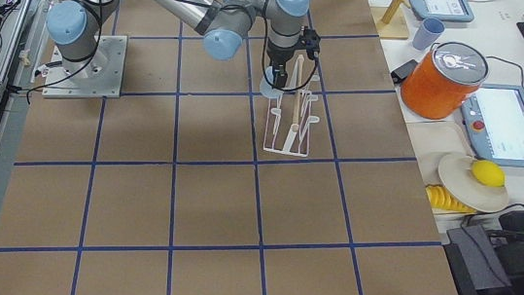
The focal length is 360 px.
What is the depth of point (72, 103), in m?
1.162
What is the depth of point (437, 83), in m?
1.077
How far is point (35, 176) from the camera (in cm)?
104.1
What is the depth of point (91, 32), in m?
1.086
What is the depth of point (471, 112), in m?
1.182
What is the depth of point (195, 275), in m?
0.911
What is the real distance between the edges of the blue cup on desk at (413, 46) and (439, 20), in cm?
11.7
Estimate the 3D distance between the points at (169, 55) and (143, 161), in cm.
40.0
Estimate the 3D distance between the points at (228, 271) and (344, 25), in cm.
93.6
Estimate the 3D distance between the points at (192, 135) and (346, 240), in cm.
52.0
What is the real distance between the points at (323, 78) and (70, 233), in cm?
90.3
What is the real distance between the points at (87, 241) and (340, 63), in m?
0.967
